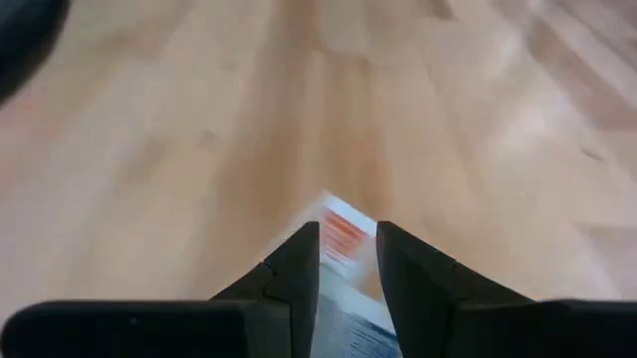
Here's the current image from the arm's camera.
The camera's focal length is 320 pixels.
Which lies at a shorter distance from the camera: point (x=588, y=188) or point (x=189, y=30)?
Answer:
Point (x=588, y=188).
is point (x=382, y=120) behind point (x=19, y=258) depth-wise
(yes/no)
Answer:
Yes.
How much further from the lens than point (x=344, y=312) is point (x=110, y=119)? (in centimeters)
Answer:
6.3 centimeters.
Tell me the distance between the camera and point (x=55, y=242). (in centimeters)
Answer:
12.9 centimeters.
how far away is point (x=344, y=312) from point (x=19, y=258)
(in centimeters)
Answer:
12.7 centimeters.
How far is point (x=110, y=119) from point (x=189, y=30)? (in centimeters)
Answer:
11.7 centimeters.
